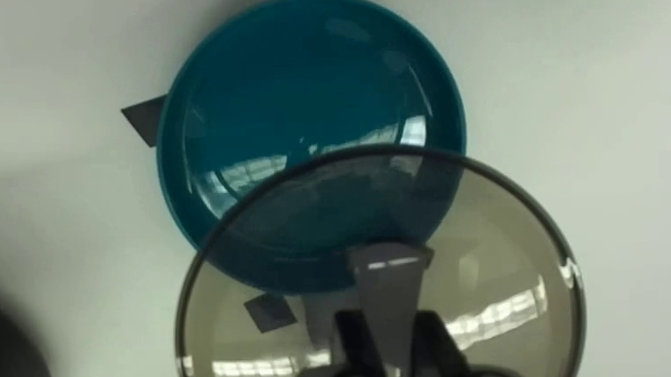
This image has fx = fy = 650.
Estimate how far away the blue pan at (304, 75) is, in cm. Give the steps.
Physical span ≈ 10.6 cm
Edges: (158, 151), (436, 51)
Span in pixels = √((436 - 158)² + (151 - 51)²) = 295 px
Depth = focal length · physical span / span in pixels = 650 · 10.6 / 295 = 23.4 cm
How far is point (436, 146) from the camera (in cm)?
25.2
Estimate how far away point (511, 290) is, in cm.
18.0
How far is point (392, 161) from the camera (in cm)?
17.2
